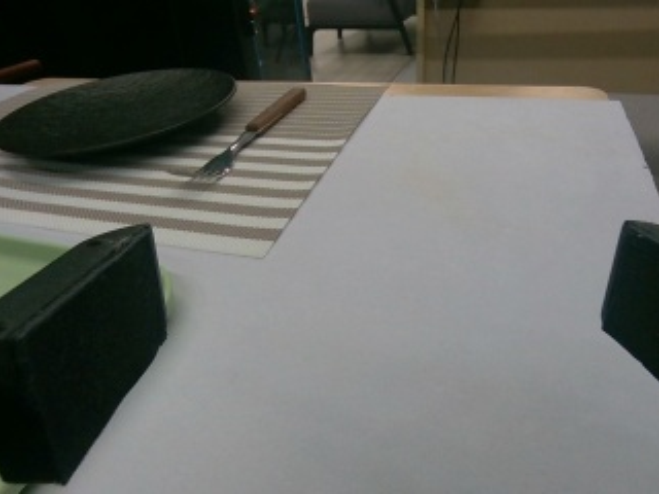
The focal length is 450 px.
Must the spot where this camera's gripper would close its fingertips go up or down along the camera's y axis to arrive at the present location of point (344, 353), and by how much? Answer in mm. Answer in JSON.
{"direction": "down", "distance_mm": 37}

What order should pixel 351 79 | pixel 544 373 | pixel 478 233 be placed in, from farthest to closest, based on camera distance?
pixel 351 79
pixel 478 233
pixel 544 373

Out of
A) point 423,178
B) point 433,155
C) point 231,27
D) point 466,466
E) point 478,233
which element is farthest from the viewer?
point 231,27

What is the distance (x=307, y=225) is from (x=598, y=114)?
0.26m

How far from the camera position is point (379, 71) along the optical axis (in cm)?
297.6

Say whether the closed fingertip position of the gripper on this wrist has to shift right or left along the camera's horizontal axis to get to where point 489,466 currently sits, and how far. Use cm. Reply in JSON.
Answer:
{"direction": "right", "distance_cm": 3.6}

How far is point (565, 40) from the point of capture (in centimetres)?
130.6

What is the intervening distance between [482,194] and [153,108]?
1.092 ft

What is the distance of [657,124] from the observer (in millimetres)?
1865

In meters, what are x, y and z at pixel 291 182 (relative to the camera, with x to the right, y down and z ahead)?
(-0.026, -0.044, 0.308)

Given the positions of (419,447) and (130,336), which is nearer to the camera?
(130,336)

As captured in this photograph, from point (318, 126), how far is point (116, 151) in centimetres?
17.0

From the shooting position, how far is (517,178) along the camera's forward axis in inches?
10.95

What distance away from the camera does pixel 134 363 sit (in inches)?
3.10

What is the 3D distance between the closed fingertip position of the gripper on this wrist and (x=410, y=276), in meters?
0.11

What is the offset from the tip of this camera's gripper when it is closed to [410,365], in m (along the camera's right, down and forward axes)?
(0.018, 0.040, 0.062)

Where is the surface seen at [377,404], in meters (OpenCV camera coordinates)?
(0.018, 0.057, 0.162)

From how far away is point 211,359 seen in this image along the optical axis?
0.19 m

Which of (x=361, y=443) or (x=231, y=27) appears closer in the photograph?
(x=361, y=443)

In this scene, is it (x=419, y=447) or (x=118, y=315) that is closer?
(x=118, y=315)

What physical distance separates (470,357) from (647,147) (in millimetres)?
2027

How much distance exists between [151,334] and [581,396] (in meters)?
0.14

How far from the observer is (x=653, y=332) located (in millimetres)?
77

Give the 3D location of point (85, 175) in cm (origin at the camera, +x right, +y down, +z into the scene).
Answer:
(-18.6, -5.4, 35.0)

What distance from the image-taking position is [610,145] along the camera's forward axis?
0.987 feet

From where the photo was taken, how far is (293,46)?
206.5cm

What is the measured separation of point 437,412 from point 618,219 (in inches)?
6.20
